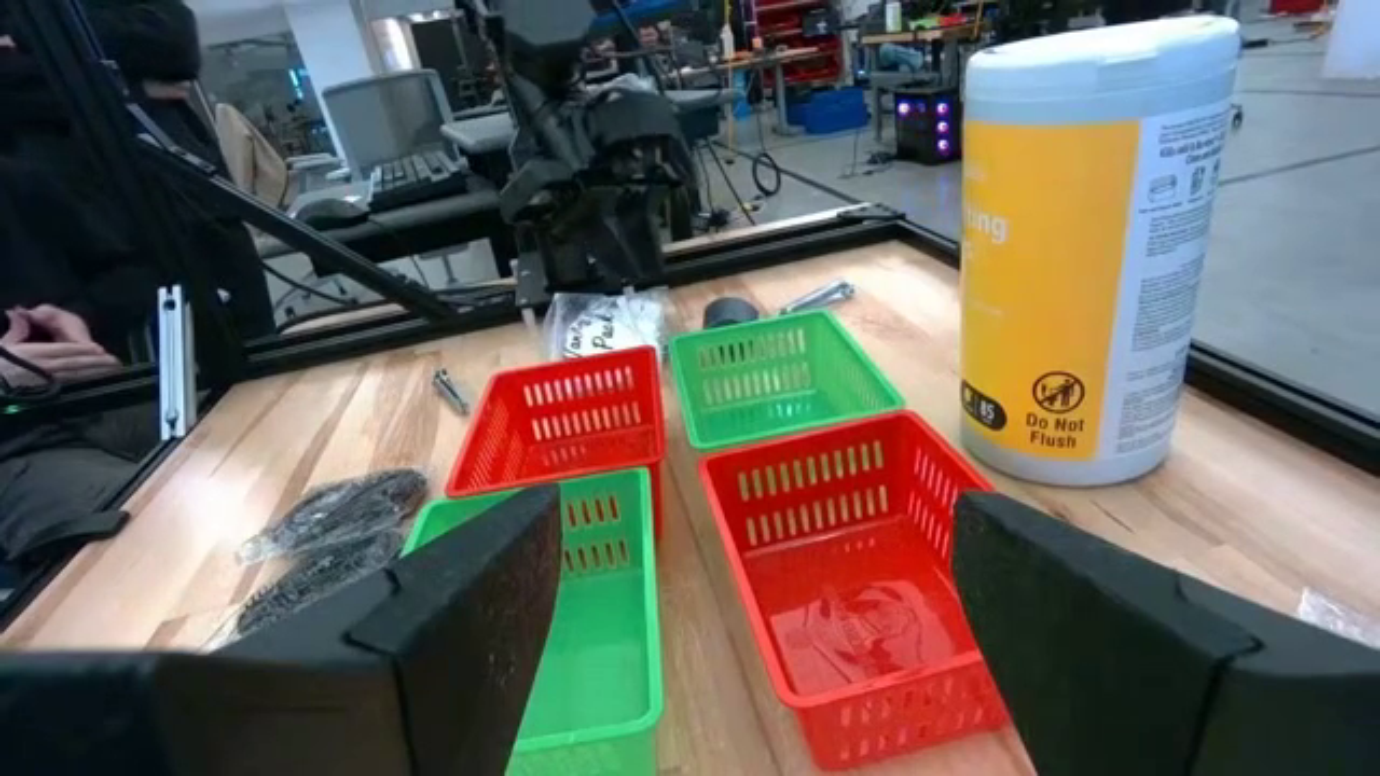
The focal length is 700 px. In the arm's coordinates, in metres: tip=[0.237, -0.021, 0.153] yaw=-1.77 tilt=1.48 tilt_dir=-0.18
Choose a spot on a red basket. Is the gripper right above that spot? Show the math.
Red basket: at (831, 499)
Going straight down, the gripper lands: below the image
Offset right in the image ~ 0.039 m
Offset up in the image ~ 0.210 m
Image right, in the arm's axes = (cos(yaw), sin(yaw)) = (cos(-1.77), sin(-1.77)) = (-0.198, -0.980)
Image up, in the arm's axes = (-sin(yaw), cos(yaw)) = (0.980, -0.198)
Move = offset right * image right + offset up * image up = 0.039 * (-0.198, -0.980) + 0.210 * (0.980, -0.198) = (0.198, -0.080) m
New position = tip + move = (0.237, -0.021) + (0.198, -0.080) = (0.435, -0.101) m
Length of the move = sqrt(0.198**2 + (-0.080)**2) = 0.214 m
Lined up (within 0.02 m)? 0.214 >= 0.02, so no
